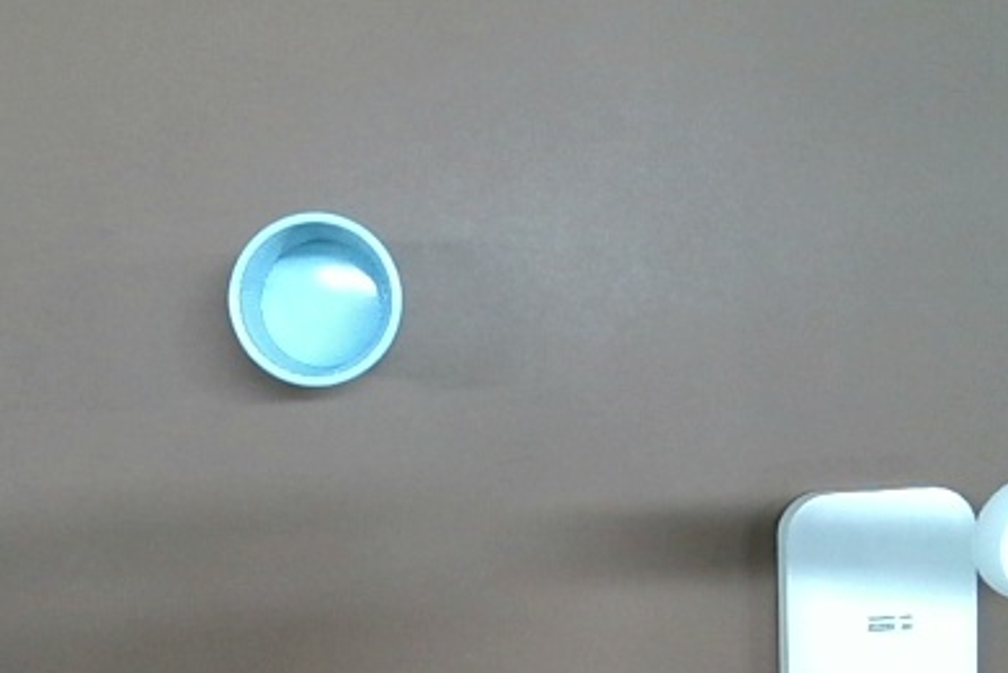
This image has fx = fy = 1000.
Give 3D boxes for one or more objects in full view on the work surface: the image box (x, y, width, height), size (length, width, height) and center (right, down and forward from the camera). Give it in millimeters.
1. light blue cup: [229, 211, 173, 176], [94, 93, 67], [-108, -19, 585] mm

